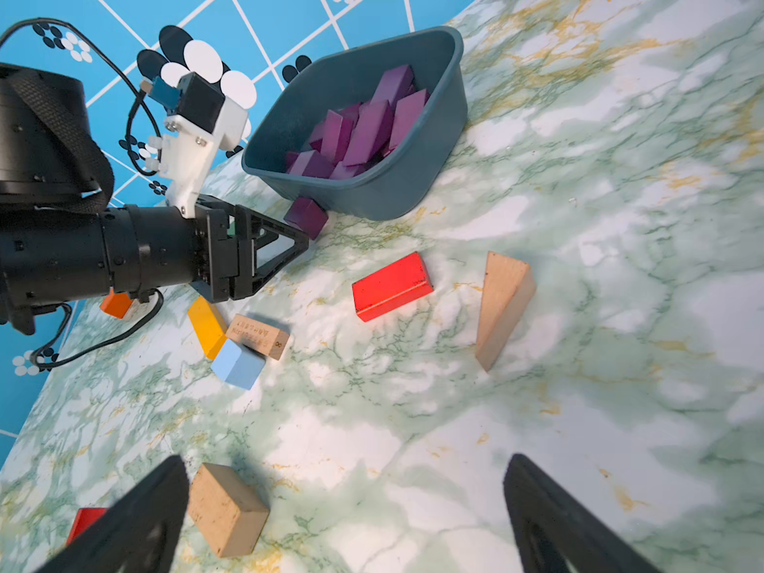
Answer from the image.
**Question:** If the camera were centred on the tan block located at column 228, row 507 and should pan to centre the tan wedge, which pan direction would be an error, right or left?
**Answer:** left

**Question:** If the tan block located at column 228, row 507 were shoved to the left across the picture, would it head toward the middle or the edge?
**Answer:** the edge

